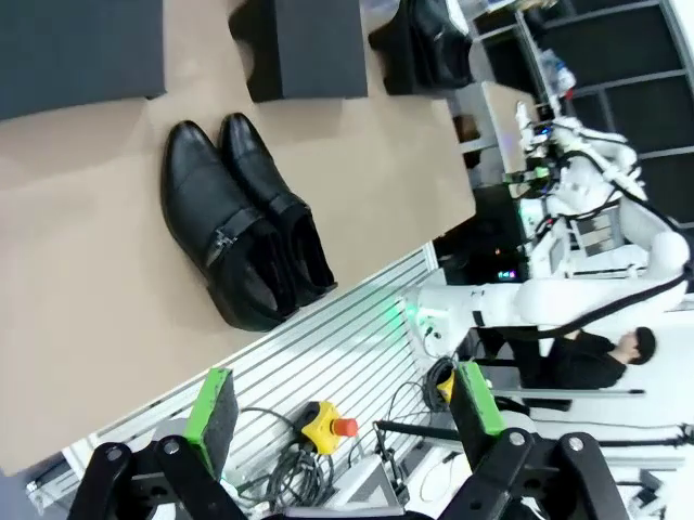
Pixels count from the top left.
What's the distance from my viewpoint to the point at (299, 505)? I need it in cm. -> approx. 66.1 centimeters
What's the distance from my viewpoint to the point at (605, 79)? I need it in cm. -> approx. 344.4 centimeters
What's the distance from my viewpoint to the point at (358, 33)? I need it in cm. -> approx. 61.2 centimeters
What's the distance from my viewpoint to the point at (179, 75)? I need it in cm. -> approx. 45.0 centimeters
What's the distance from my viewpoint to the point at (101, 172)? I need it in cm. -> approx. 37.3 centimeters
